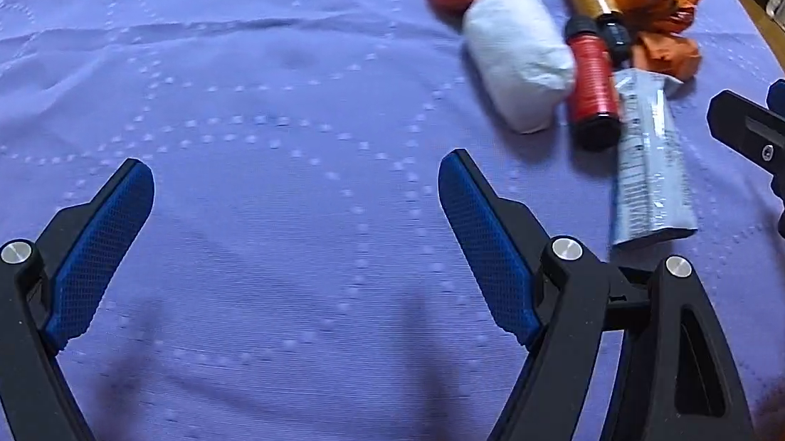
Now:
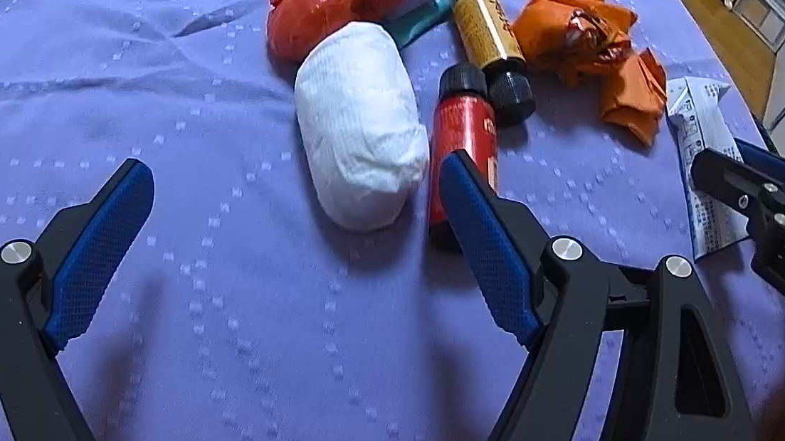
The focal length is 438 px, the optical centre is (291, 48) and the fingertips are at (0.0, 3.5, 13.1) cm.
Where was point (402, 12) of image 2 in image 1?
out of view
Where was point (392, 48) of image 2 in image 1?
out of view
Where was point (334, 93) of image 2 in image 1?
[507, 23]
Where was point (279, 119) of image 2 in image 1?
[449, 52]
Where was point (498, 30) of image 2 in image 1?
out of view
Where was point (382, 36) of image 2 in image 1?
out of view
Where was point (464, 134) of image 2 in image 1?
[590, 60]
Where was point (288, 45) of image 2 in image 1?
out of view
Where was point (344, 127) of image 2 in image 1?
[521, 44]
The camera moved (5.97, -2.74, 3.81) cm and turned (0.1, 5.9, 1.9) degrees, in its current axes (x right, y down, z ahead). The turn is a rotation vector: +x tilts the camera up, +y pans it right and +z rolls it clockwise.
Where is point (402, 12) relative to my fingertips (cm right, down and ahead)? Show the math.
Match in image 1: out of view, so can't triangulate
Estimated depth ≈ 20.1 cm
Right of the camera = (x − centre x) × depth / focal length = (402 − 291) × 20.1 / 438 = 5.1 cm
Down from the camera = (y − centre y) × depth / focal length = (12 − 48) × 20.1 / 438 = -1.7 cm
From the fingertips = (right, down, depth) − fingertips = (5.1, -1.7, 20.1) − (0.0, 3.5, 13.1) = (5.1, -5.2, 7.0) cm
Between the fingers? no
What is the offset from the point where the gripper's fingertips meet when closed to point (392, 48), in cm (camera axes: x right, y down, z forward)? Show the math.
Match in image 1: out of view, so can't triangulate
Estimated depth ≈ 15.6 cm
Right of the camera = (x − centre x) × depth / focal length = (392 − 291) × 15.6 / 438 = 3.6 cm
Down from the camera = (y − centre y) × depth / focal length = (48 − 48) × 15.6 / 438 = 0.0 cm
From the fingertips = (right, down, depth) − fingertips = (3.6, 0.0, 15.6) − (0.0, 3.5, 13.1) = (3.6, -3.5, 2.5) cm
Between the fingers? no
